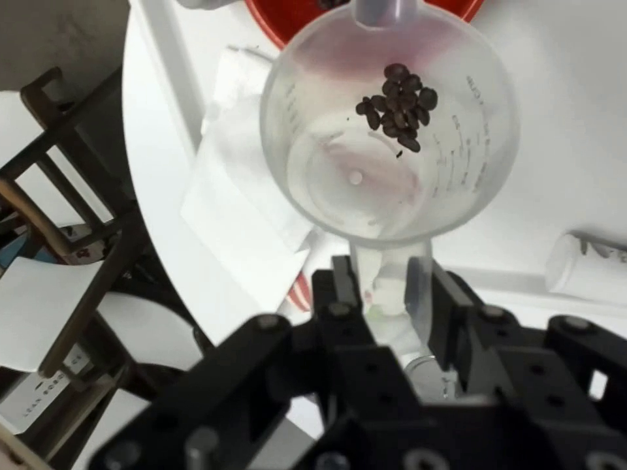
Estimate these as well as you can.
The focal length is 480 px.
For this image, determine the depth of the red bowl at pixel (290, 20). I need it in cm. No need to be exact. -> 35 centimetres
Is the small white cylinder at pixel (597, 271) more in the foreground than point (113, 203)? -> Yes
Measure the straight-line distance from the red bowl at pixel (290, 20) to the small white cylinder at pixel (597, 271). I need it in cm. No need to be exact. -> 29 centimetres
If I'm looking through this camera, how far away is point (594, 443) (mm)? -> 79 millimetres
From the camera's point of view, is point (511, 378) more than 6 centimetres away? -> Yes
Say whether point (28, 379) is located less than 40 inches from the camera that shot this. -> No
